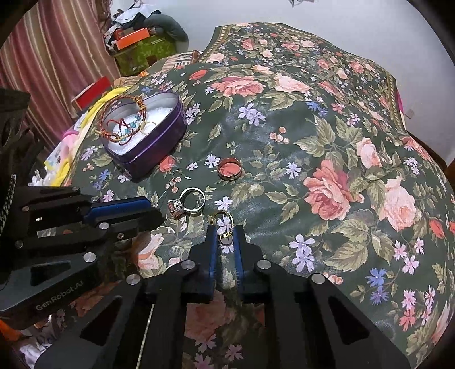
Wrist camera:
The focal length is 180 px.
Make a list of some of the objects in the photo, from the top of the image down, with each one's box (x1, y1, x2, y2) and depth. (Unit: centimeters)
- green box: [113, 35, 176, 77]; 108.9 cm
- red box: [71, 76, 111, 110]; 73.8 cm
- purple heart-shaped tin: [100, 92, 187, 179]; 15.1 cm
- beaded bracelet: [95, 95, 147, 146]; 15.5 cm
- silver ring: [167, 187, 206, 219]; 13.7 cm

